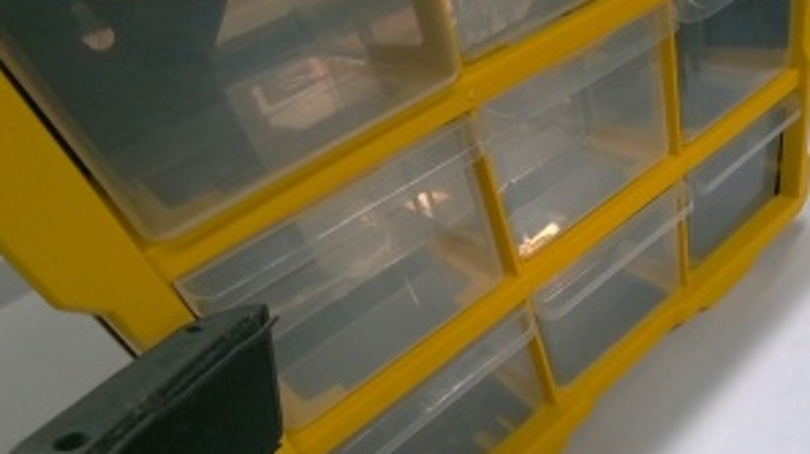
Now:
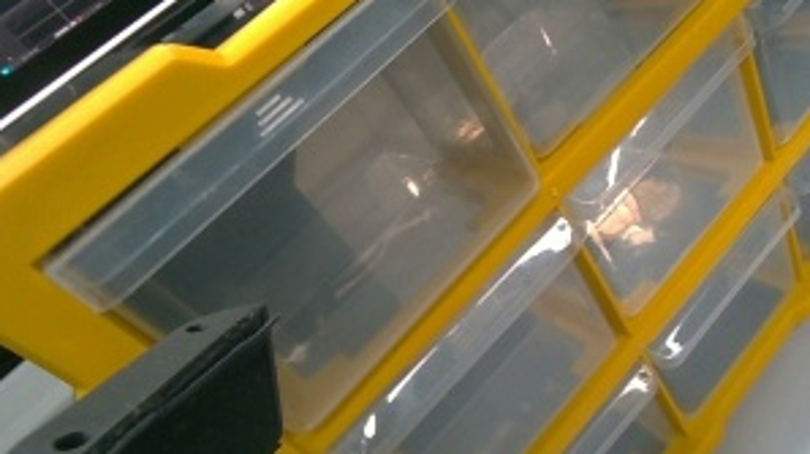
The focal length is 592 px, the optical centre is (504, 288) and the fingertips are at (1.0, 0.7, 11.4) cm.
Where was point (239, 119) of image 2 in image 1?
out of view
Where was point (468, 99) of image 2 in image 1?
out of view
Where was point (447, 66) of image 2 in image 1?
out of view
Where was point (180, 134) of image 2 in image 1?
out of view
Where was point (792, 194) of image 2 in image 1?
[689, 191]
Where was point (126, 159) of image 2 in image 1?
out of view
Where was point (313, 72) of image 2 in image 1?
out of view
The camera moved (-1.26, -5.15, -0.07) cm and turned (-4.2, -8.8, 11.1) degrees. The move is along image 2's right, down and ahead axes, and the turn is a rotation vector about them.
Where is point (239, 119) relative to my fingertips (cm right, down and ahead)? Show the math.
In image 1: out of view, so can't triangulate
Estimated depth ≈ 13.5 cm
Right of the camera = (x − centre x) × depth / focal length = (239 − 504) × 13.5 / 592 = -6.0 cm
Down from the camera = (y − centre y) × depth / focal length = (119 − 288) × 13.5 / 592 = -3.9 cm
From the fingertips = (right, down, depth) − fingertips = (-6.0, -3.9, 13.5) − (1.0, 0.7, 11.4) = (-7.0, -4.6, 2.1) cm
Between the fingers? no
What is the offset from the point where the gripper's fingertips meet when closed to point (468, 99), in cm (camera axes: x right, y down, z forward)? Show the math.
In image 1: out of view, so can't triangulate
Estimated depth ≈ 18.2 cm
Right of the camera = (x − centre x) × depth / focal length = (468 − 504) × 18.2 / 592 = -1.1 cm
Down from the camera = (y − centre y) × depth / focal length = (99 − 288) × 18.2 / 592 = -5.8 cm
From the fingertips = (right, down, depth) − fingertips = (-1.1, -5.8, 18.2) − (1.0, 0.7, 11.4) = (-2.1, -6.5, 6.8) cm
Between the fingers? no
